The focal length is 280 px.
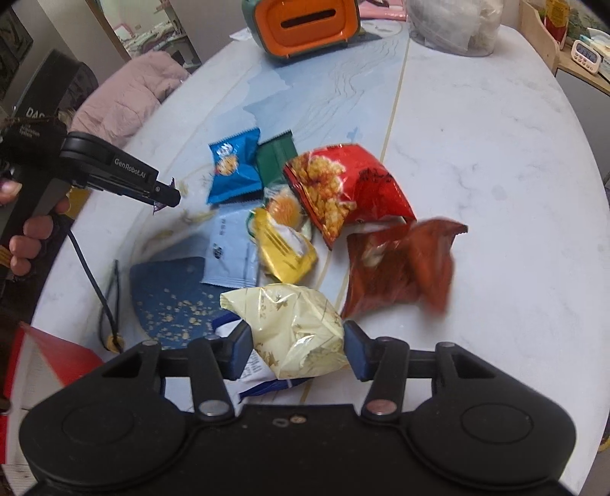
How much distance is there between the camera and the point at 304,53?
415 millimetres

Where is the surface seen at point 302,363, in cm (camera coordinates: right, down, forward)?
(0.1, 4.8, 12.4)

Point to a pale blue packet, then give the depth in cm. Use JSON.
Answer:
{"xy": [228, 248], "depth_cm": 25.7}

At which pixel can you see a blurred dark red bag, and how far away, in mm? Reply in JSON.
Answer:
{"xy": [400, 263], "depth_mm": 177}

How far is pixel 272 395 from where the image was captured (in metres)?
0.206

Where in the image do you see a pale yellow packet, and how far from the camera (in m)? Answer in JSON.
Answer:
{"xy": [293, 316], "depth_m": 0.133}

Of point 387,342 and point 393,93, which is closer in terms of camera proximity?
point 387,342

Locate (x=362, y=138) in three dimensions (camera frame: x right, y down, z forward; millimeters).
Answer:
(72, -140, 302)

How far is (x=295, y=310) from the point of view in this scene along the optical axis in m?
0.135

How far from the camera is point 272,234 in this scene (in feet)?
0.718

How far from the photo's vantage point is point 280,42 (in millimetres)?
384

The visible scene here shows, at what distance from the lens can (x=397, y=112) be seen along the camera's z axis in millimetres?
311

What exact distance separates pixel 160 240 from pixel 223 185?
103 millimetres

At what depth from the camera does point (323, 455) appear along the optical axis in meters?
0.044

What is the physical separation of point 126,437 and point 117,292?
31.3 centimetres

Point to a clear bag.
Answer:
(453,27)

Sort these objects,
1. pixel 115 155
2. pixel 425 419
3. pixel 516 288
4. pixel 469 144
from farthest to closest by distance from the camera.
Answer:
pixel 469 144 > pixel 516 288 > pixel 115 155 > pixel 425 419

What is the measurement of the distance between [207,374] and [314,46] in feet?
1.741

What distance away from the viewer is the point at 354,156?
210mm

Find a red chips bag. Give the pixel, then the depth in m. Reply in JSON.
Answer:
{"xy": [343, 183], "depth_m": 0.200}

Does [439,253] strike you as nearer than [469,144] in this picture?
Yes

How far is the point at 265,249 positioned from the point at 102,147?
0.143 meters
